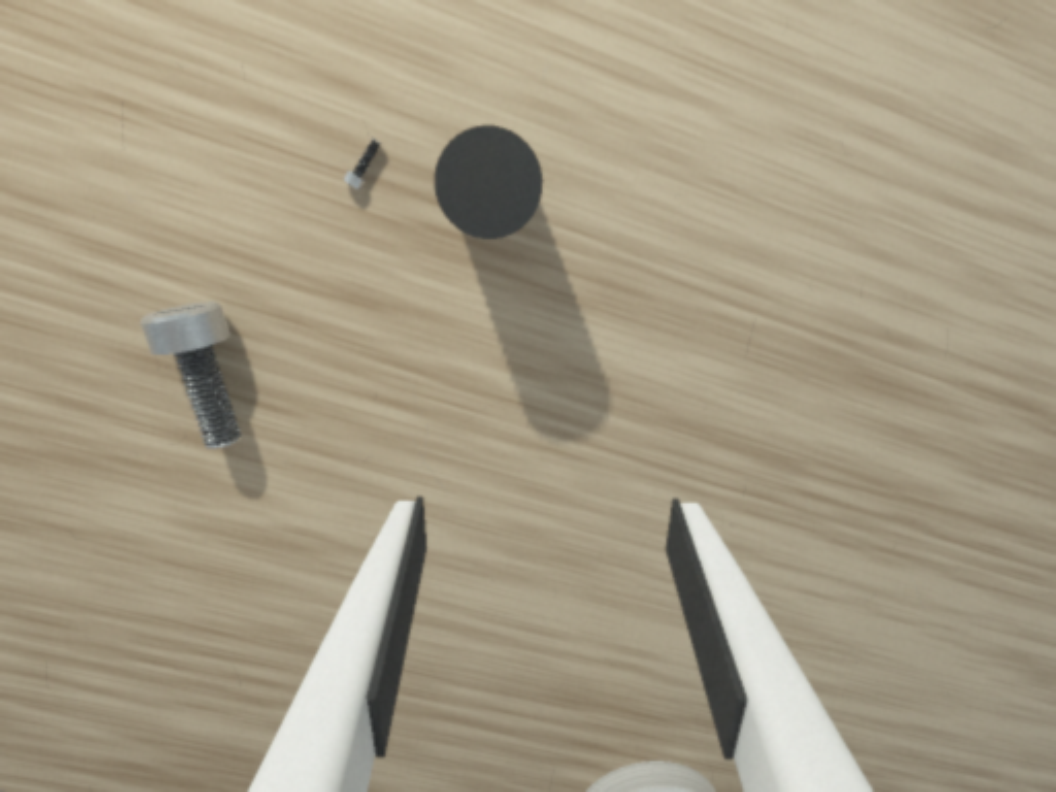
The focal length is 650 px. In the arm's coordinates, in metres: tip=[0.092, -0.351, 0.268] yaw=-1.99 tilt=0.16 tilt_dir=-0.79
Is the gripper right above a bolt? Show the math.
Bolt: at (361, 166)
Where the gripper would land: (510, 314)
Gap right in the picture ≈ -0.059 m
Gap up in the picture ≈ 0.061 m
Picture right, in the arm's axes = (cos(yaw), sin(yaw)) = (cos(-1.99), sin(-1.99)) = (-0.407, -0.913)
Picture up, in the arm's axes = (-sin(yaw), cos(yaw)) = (0.913, -0.407)
Move = gap right × picture right + gap up × picture up = -0.059 × (-0.407, -0.913) + 0.061 × (0.913, -0.407) = (0.080, 0.029) m
Goal = tip + move = (0.092, -0.351) + (0.080, 0.029) = (0.172, -0.322) m
Distance to move = √(0.080² + 0.029²) = 0.085 m
Lined up (within 0.02 m)? 0.085 ≥ 0.02, so no
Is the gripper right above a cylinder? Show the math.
Cylinder: at (487, 182)
Where the gripper would land: (510, 314)
Gap right in the picture ≈ -0.009 m
Gap up in the picture ≈ 0.056 m
Picture right, in the arm's axes = (cos(yaw), sin(yaw)) = (cos(-1.99), sin(-1.99)) = (-0.407, -0.913)
Picture up, in the arm's axes = (-sin(yaw), cos(yaw)) = (0.913, -0.407)
Move = gap right × picture right + gap up × picture up = -0.009 × (-0.407, -0.913) + 0.056 × (0.913, -0.407) = (0.055, -0.015) m
Goal = tip + move = (0.092, -0.351) + (0.055, -0.015) = (0.147, -0.366) m
Distance to move = √(0.055² + (-0.015)²) = 0.057 m
Lined up (within 0.02 m)? 0.057 ≥ 0.02, so no
